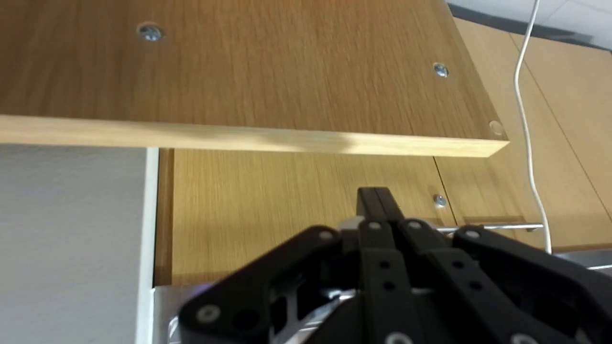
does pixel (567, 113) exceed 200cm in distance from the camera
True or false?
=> false
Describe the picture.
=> A black gripper points up toward wooden cabinet panels with screws in them, with a white cable hanging on the right and a grey surface on the left.
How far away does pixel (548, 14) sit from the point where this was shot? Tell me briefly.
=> I'd estimate 123.9cm.
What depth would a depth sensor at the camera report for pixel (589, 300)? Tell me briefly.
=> Roughly 9.2cm.
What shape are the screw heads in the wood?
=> They are round.
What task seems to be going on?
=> Possibly opening or closing a cabinet
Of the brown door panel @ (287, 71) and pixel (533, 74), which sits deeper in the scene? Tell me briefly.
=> Pixel (533, 74) is deeper.
